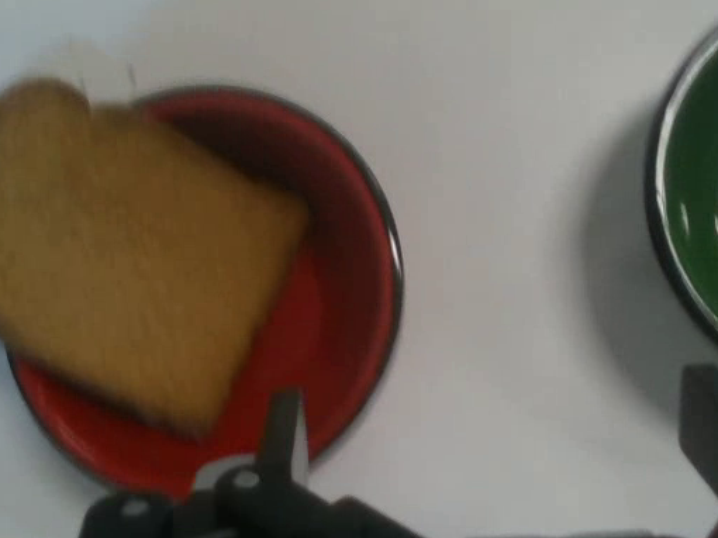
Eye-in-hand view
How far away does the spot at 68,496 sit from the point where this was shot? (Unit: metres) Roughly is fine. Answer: 0.36 metres
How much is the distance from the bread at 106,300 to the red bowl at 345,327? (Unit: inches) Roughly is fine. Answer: 4 inches
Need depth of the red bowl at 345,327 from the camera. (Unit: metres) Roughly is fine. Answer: 0.34 metres
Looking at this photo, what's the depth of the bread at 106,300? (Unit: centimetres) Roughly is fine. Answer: 30 centimetres
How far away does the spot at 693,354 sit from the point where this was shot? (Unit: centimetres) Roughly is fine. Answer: 35 centimetres
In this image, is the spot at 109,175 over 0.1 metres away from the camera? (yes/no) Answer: Yes
